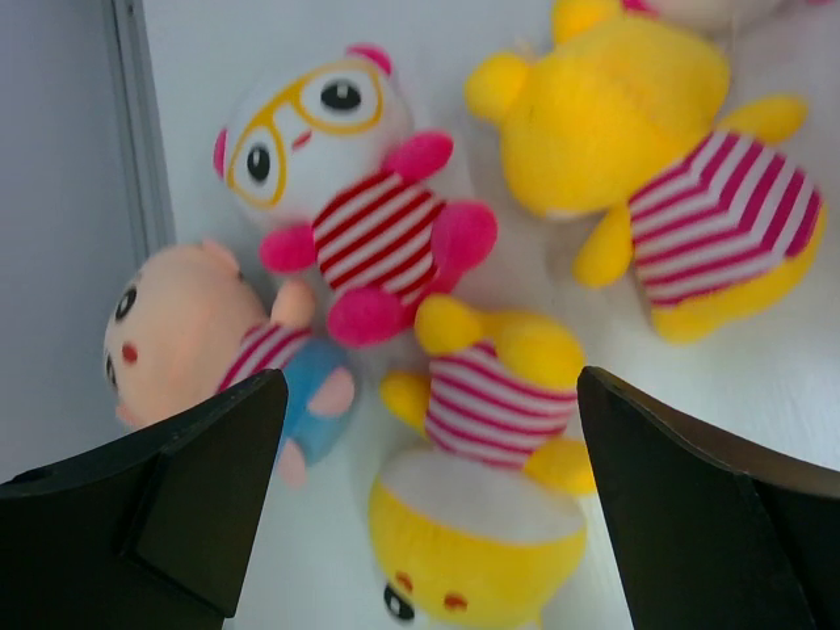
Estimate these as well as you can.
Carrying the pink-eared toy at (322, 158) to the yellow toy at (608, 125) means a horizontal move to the right in the frame.
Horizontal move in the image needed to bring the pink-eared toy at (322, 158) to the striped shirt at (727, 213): right.
